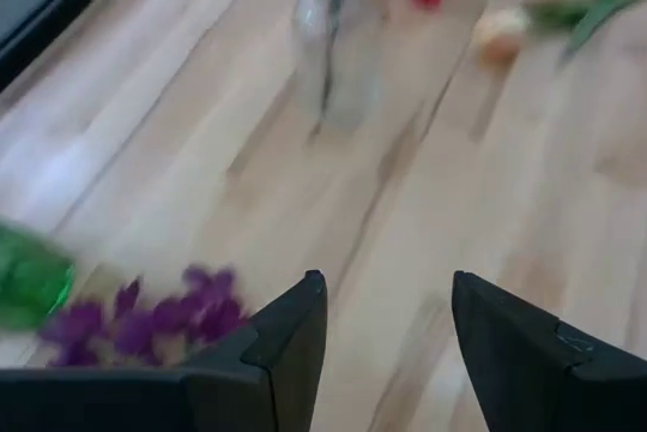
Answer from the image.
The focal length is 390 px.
- How much more must the gripper move forward for its fingers to be level with the green vase seen at (12, 275) (cm)? No need to be exact. Answer in JSON.
- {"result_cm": 11}
- In which lateral direction, left or right, does the green vase seen at (12, 275) sit relative to the gripper? Answer in JSON.
- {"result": "left"}
